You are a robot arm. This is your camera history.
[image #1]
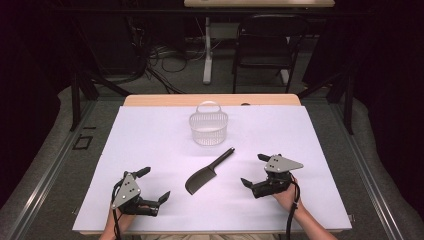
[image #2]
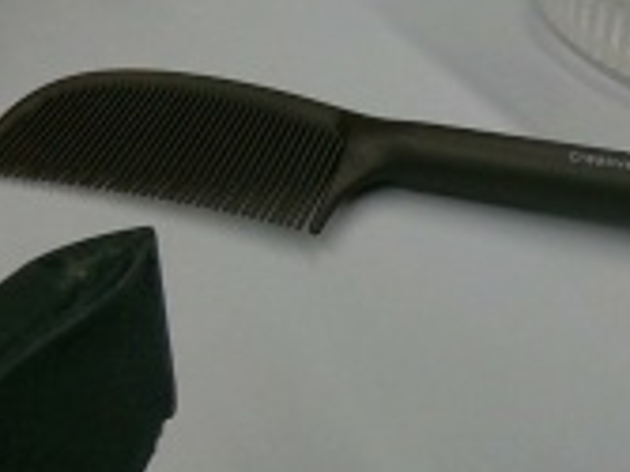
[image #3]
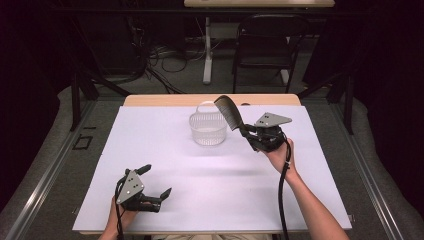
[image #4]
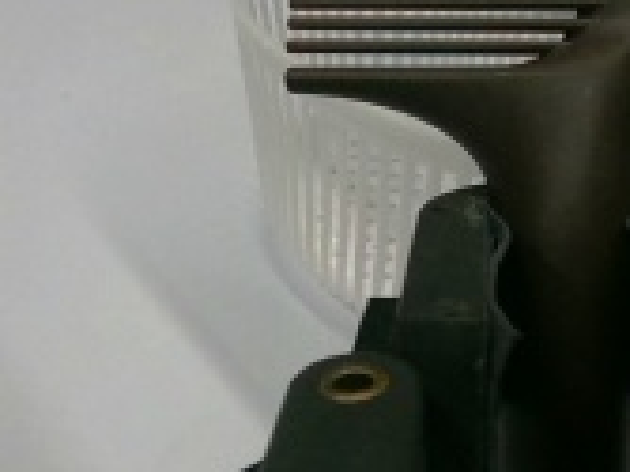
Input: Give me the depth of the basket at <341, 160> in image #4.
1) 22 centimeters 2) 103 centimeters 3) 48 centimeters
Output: 1
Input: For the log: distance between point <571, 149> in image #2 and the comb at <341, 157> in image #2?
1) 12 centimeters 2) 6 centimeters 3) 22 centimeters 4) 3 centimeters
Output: 2
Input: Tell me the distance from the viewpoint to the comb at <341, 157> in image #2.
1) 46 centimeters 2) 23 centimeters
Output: 2
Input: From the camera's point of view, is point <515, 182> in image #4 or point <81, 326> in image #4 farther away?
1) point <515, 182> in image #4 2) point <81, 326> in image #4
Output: 2
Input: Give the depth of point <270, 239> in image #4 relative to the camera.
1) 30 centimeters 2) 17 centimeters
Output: 1
